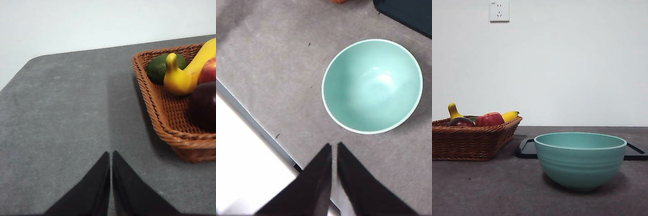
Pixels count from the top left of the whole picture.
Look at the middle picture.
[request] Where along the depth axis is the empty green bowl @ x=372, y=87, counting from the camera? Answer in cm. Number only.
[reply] 33.8
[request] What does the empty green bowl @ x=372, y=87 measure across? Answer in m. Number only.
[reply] 0.123
